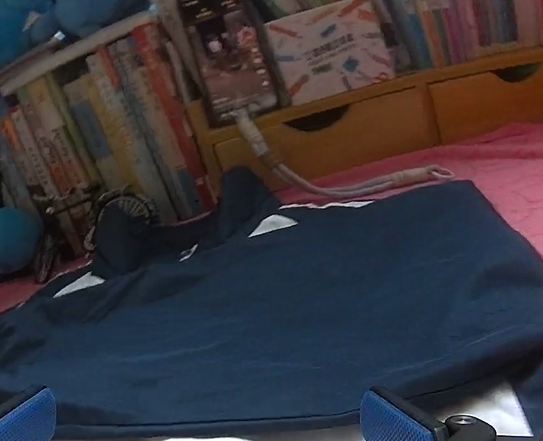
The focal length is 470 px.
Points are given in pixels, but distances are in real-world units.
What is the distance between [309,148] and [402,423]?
1.353ft

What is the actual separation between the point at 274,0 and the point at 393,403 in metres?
0.502

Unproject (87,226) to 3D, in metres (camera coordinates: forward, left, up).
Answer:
(0.536, 0.214, -0.004)

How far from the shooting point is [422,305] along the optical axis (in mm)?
228

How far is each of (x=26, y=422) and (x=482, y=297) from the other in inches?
7.65

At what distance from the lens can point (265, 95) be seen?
51.2cm

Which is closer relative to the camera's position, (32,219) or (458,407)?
(458,407)

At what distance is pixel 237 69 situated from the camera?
1.669 ft

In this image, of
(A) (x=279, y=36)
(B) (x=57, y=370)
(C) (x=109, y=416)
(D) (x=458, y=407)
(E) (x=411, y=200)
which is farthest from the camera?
(A) (x=279, y=36)

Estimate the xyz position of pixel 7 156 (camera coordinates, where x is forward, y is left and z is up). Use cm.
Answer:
(51.1, 30.9, 8.3)

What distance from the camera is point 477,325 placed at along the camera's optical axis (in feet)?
0.636

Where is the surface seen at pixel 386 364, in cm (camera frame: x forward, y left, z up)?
(19.8, -5.1, -6.0)

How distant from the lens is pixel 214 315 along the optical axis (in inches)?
11.41

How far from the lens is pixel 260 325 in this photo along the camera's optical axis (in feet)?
0.856

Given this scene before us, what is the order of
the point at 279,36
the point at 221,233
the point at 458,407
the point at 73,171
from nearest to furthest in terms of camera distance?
the point at 458,407 → the point at 221,233 → the point at 279,36 → the point at 73,171

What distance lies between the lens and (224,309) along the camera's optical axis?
0.962 feet

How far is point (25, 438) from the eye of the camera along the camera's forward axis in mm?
95

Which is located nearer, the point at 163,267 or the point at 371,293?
the point at 371,293

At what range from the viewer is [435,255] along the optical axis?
26.7 cm

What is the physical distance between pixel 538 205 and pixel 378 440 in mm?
288

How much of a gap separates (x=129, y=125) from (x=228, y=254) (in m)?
0.264

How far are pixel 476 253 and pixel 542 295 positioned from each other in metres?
0.054

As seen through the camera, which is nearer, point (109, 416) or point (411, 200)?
point (109, 416)
